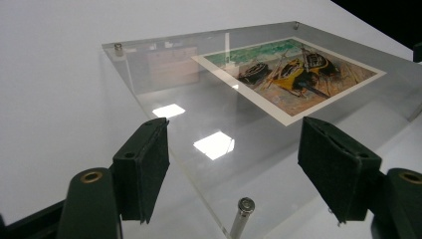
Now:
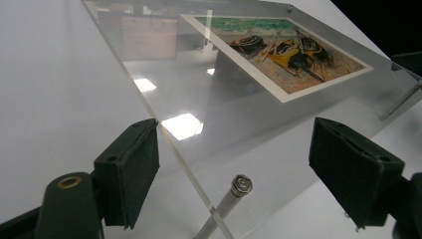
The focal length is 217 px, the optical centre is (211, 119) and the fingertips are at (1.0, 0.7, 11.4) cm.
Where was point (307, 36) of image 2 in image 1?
[312, 52]
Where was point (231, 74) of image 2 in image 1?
[237, 105]
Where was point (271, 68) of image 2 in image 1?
[275, 93]
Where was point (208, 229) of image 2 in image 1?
out of view
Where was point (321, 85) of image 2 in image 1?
[326, 101]
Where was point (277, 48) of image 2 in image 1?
[281, 71]
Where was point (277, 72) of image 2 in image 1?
[281, 96]
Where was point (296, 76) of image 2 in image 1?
[300, 96]
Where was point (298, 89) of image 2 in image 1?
[301, 109]
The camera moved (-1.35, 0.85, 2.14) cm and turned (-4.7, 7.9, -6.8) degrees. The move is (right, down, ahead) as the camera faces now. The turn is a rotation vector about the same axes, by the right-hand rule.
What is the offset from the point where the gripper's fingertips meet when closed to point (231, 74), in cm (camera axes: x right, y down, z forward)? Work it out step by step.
In image 1: (237, 105)
Lens distortion: small
Corrected for the turn = (237, 105) rotated by (4.7, -7.9, 6.8) degrees = (210, 89)
Parallax in x = 210 − 231 = -21 px
Pixels from centre = 210 − 211 = -1 px
Depth = (focal length × move right − pixels from centre × move ahead) ÷ parallax = (217 × (-1.35) − (-1) × 2.14) ÷ (-21) = (-292.95 − (-2.14)) ÷ (-21) = -290.81 ÷ (-21) = 13.8 cm
Right of the camera = (x − centre x) × depth ÷ focal length = (231 − 211) × 13.8 ÷ 217 = 1.3 cm
Down from the camera = (y − centre y) × depth ÷ focal length = (74 − 119) × 13.8 ÷ 217 = -2.9 cm
From the fingertips = (right, down, depth) − fingertips = (1.3, -2.9, 13.8) − (1.0, 0.7, 11.4) = (0.3, -3.6, 2.4) cm
Between the fingers? no
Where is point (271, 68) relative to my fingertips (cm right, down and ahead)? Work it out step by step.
In image 1: (275, 93)
Lens distortion: small
Corrected for the turn = (275, 93) rotated by (4.7, -7.9, 6.8) degrees = (248, 82)
Parallax in x = 248 − 271 = -23 px
Pixels from centre = 248 − 211 = 37 px
Depth = (focal length × move right − pixels from centre × move ahead) ÷ parallax = (217 × (-1.35) − 37 × 2.14) ÷ (-23) = (-292.95 − 79.18) ÷ (-23) = -372.13 ÷ (-23) = 16.2 cm
Right of the camera = (x − centre x) × depth ÷ focal length = (271 − 211) × 16.2 ÷ 217 = 4.5 cm
Down from the camera = (y − centre y) × depth ÷ focal length = (68 − 119) × 16.2 ÷ 217 = -3.8 cm
From the fingertips = (right, down, depth) − fingertips = (4.5, -3.8, 16.2) − (1.0, 0.7, 11.4) = (3.5, -4.5, 4.8) cm
Between the fingers? no
